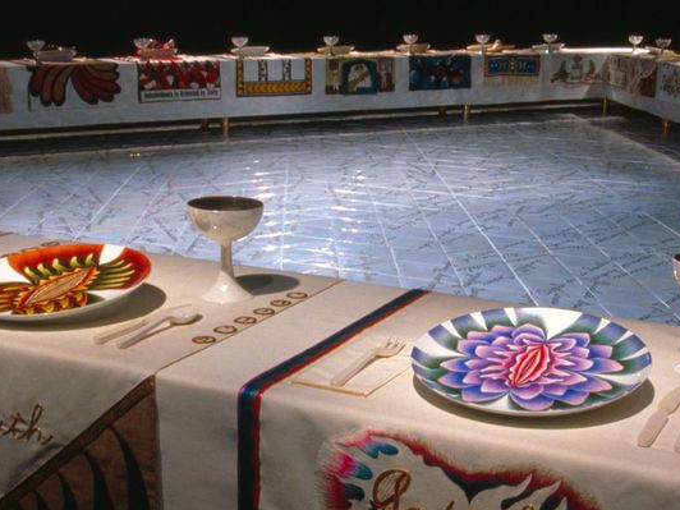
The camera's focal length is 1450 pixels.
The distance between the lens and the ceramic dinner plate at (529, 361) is 2.16 m.
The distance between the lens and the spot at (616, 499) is 1.93 m.
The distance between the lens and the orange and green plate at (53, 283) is 2.51 m.
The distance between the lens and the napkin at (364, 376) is 2.20 m.
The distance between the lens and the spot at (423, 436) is 2.03 m.
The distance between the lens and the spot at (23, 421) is 2.29 m.
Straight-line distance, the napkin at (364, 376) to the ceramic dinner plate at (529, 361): 0.25 m.
